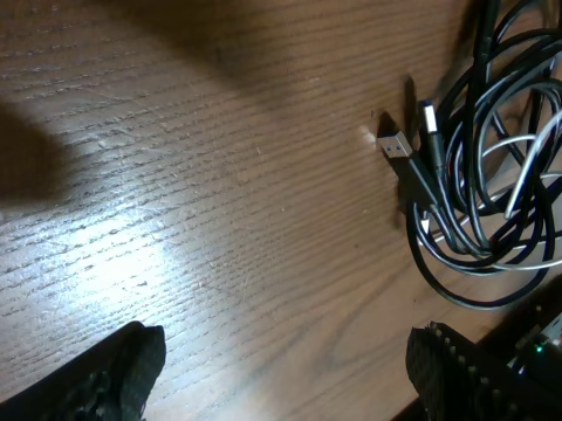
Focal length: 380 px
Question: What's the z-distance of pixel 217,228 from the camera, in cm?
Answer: roughly 14.5 cm

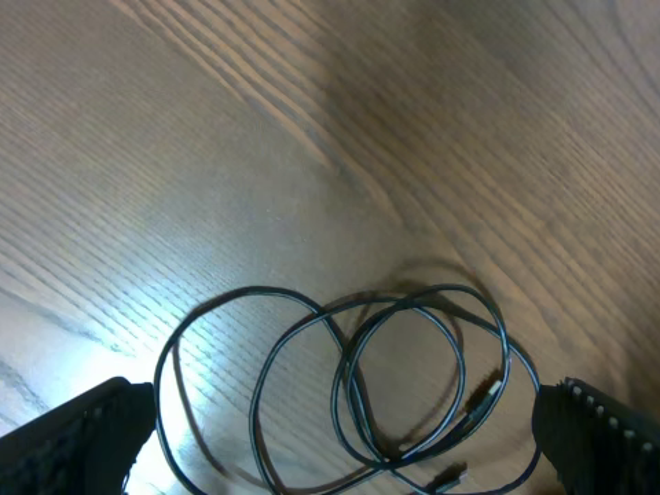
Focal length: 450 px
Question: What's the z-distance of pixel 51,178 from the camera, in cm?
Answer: roughly 29.3 cm

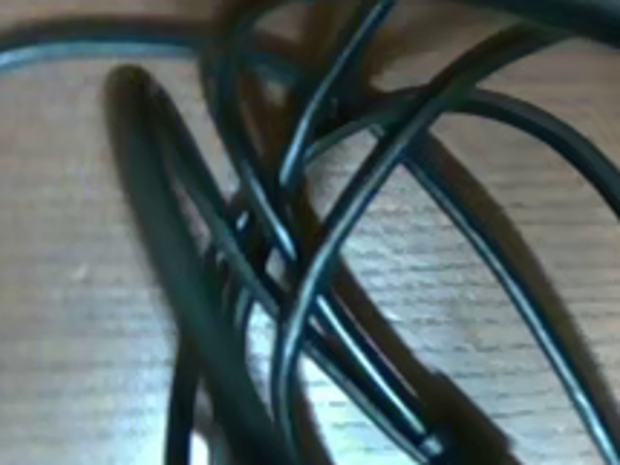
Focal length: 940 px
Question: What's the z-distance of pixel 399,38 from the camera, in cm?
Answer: roughly 16.4 cm

